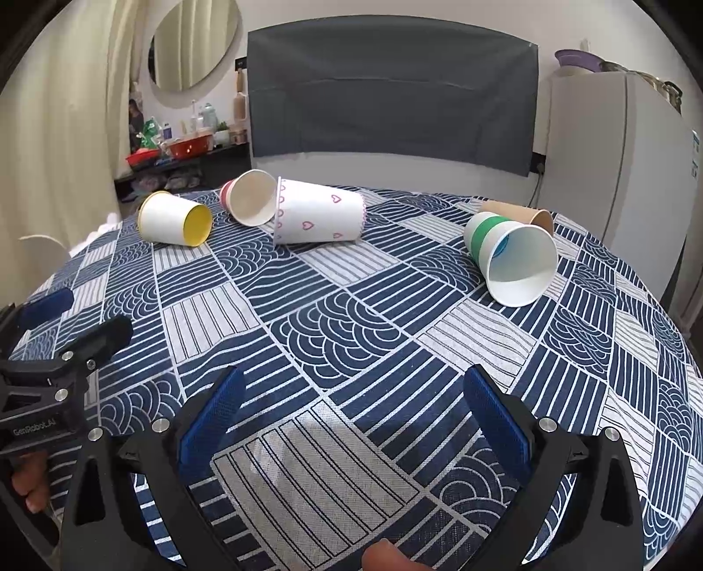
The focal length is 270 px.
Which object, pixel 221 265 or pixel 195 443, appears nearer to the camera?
pixel 195 443

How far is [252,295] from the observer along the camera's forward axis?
0.713 ft

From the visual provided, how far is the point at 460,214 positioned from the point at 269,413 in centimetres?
39.2

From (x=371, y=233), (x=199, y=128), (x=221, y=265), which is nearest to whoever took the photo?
(x=221, y=265)

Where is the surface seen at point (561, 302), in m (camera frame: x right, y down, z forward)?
(0.214, 0.010, 0.213)

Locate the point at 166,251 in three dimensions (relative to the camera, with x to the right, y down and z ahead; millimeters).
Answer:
(-242, -54, 292)

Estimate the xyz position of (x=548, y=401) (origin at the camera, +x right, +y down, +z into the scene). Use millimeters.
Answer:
(129, 71, 129)

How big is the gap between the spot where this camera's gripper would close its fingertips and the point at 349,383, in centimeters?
2.8

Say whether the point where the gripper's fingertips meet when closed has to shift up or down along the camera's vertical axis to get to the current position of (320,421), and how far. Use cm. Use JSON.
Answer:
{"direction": "down", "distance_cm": 3.2}

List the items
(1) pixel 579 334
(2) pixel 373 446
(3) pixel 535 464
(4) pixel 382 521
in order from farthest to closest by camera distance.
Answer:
(1) pixel 579 334, (2) pixel 373 446, (4) pixel 382 521, (3) pixel 535 464

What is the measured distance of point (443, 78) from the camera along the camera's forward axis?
2.369 ft

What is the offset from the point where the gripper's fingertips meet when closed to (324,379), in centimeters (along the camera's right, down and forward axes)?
(-1.7, 1.5, 2.4)

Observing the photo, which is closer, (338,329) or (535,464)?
(535,464)

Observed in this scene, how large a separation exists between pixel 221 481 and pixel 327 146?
3.582ft

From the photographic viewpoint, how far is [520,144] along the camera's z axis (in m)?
0.80

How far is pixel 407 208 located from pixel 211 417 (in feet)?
1.28

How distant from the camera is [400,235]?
317mm

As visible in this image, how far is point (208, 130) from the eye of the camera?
0.88 meters

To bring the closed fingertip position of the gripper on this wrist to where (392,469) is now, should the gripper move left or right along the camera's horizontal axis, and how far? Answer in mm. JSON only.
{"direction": "right", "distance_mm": 19}

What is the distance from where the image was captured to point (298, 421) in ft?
0.43

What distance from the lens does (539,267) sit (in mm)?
206

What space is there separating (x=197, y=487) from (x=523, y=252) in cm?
31.1

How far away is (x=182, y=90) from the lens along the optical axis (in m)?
0.82

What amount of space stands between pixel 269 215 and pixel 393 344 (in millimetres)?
263

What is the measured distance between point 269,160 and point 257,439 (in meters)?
1.16

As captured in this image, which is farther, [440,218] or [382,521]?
[440,218]

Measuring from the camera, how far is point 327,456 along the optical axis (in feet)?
0.38
